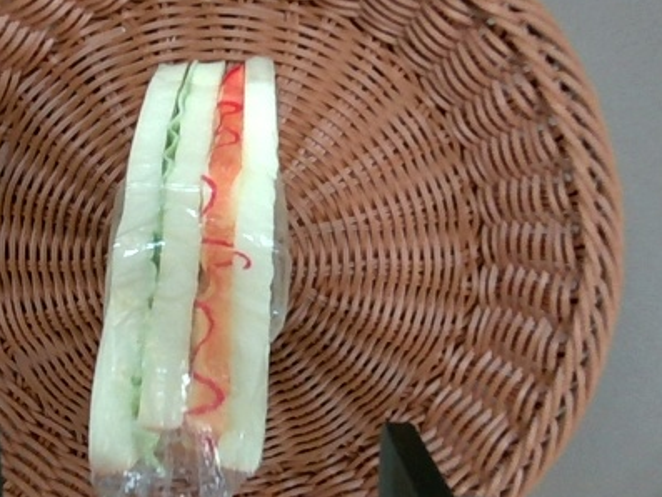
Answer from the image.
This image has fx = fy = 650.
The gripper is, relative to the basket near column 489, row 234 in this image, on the left.
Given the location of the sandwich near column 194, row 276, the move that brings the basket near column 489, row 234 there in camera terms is 11.8 cm to the left, 1.1 cm down and 7.9 cm back.
